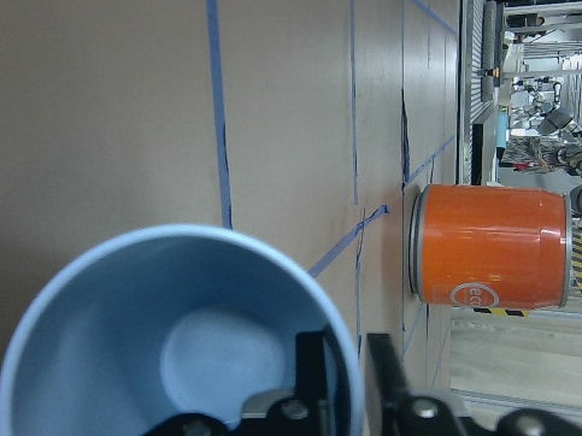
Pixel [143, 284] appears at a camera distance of 16.9 cm.
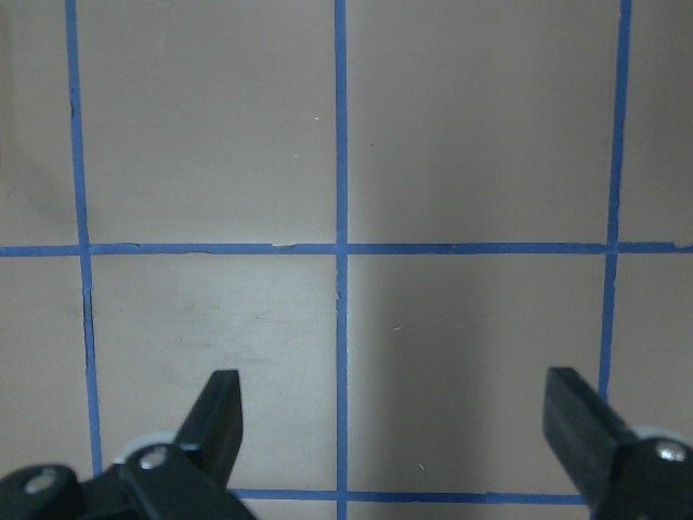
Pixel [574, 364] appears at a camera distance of 46.4 cm.
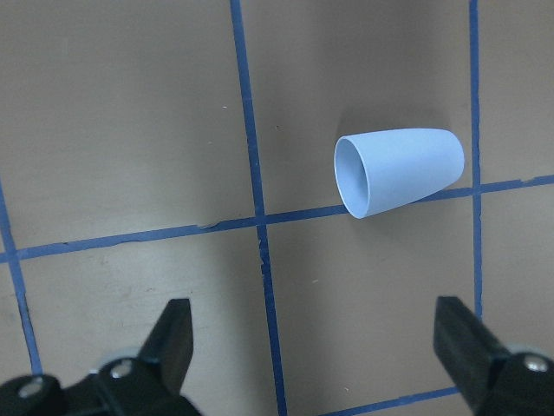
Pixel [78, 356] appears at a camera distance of 41.7 cm.
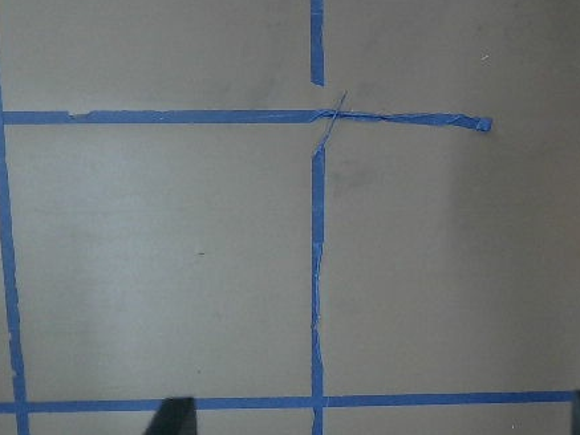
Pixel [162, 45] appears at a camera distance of 46.1 cm.
